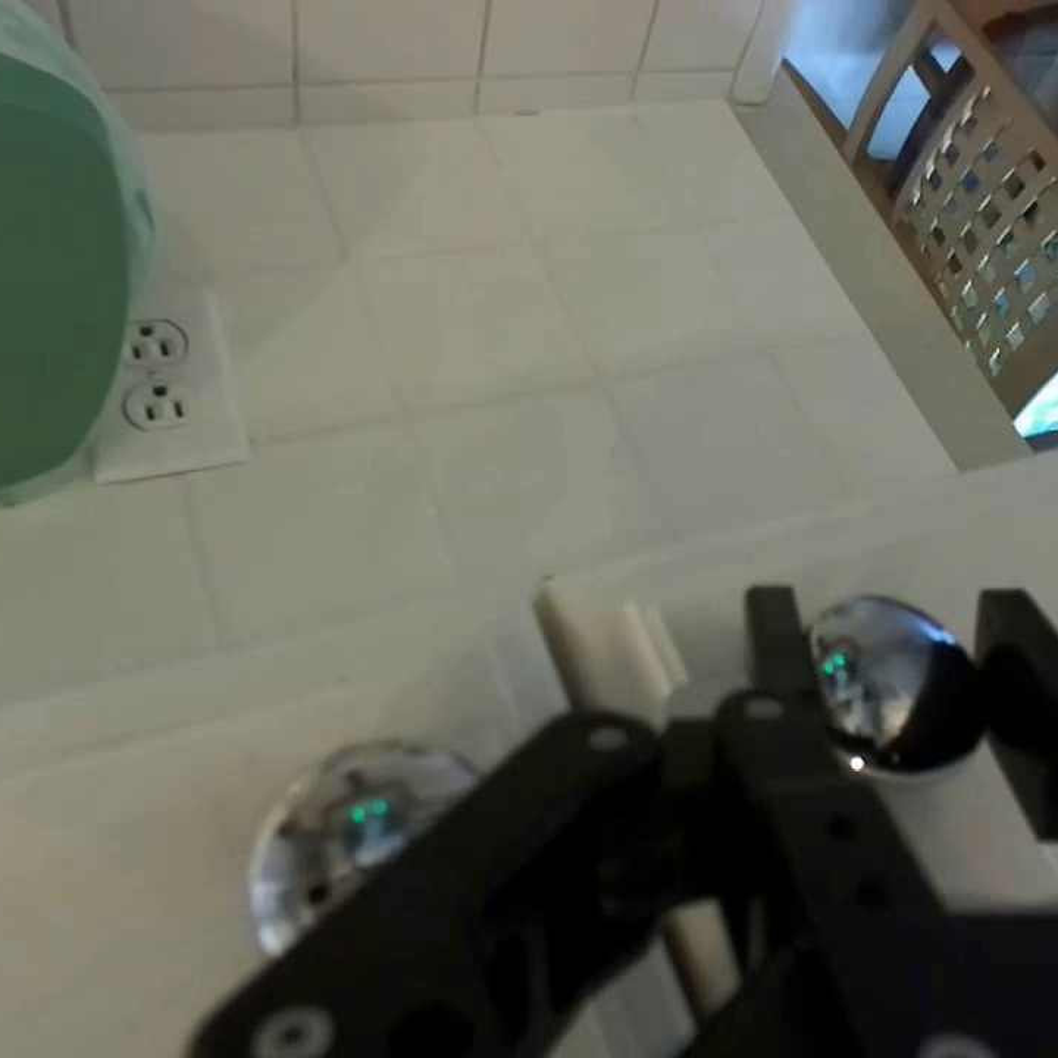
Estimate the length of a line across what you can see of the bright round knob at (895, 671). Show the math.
True size: about 2.9 cm
Opposite edges: (881, 595), (916, 774)
Apparent size = sqrt((916 - 881)^2 + (774 - 595)^2) = 182 px
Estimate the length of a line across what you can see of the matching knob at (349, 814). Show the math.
True size: about 2.9 cm
Opposite edges: (248, 902), (431, 745)
Apparent size = sqrt((431 - 248)^2 + (902 - 745)^2) = 241 px
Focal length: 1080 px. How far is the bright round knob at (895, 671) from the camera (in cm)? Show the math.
Distance = focal length * true size / apparent size = 1080 * 2.9 / 182 = 17.2 cm
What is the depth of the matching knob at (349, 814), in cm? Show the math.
Distance = focal length * true size / apparent size = 1080 * 2.9 / 241 = 13.0 cm
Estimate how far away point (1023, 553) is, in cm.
20.8
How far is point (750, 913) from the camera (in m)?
0.109
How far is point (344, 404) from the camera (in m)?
0.534
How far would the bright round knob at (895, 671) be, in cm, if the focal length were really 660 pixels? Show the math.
Distance = focal length * true size / apparent size = 660 * 2.9 / 182 = 10.5 cm
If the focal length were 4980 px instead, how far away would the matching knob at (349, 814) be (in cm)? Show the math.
Distance = focal length * true size / apparent size = 4980 * 2.9 / 241 = 59.9 cm
